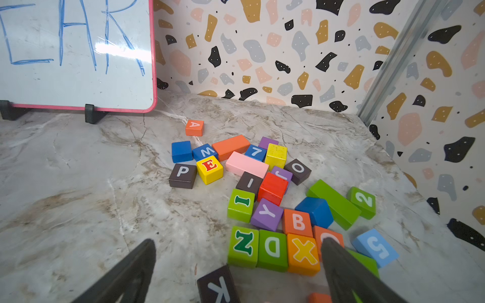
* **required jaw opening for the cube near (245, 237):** 2.8 centimeters.
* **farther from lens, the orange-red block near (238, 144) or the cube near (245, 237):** The orange-red block.
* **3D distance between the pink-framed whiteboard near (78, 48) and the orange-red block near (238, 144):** 31.9 centimeters.
